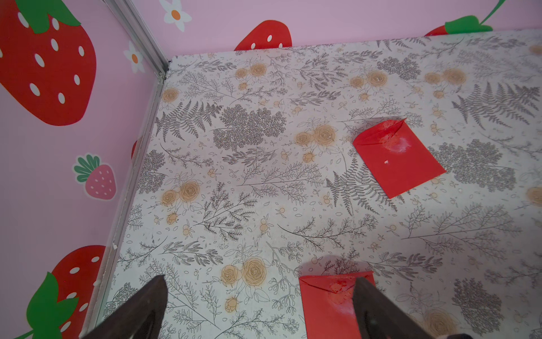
Side to side, the width of the red envelope near <401, 164> is about 101 millimeters.
